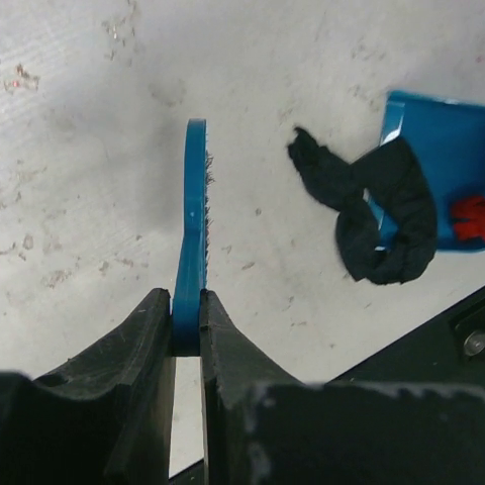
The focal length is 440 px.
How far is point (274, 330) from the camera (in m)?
0.39
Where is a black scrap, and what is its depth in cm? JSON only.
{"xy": [381, 207], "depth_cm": 36.0}
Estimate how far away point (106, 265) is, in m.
0.32
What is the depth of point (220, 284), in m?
0.35
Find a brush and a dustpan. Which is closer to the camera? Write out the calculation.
Brush: pixel (192, 212), depth ≈ 18.3 cm
Dustpan: pixel (472, 136), depth ≈ 35.6 cm
Compare the depths: 18.3 < 35.6
Answer: brush
